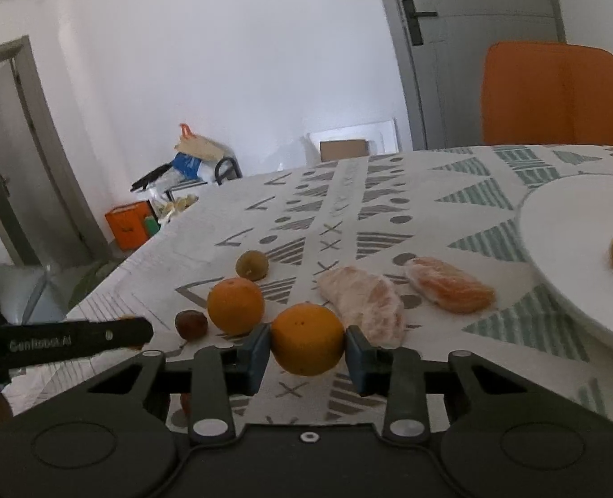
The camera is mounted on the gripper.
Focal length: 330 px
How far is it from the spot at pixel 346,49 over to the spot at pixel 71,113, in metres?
2.112 m
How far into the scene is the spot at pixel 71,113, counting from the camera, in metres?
1.988 m
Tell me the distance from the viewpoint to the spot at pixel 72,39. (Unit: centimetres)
167.8 cm
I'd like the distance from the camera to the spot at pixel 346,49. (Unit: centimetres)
141.7 cm
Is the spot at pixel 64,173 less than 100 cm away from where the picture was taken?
no
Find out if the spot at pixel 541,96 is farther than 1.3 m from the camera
no
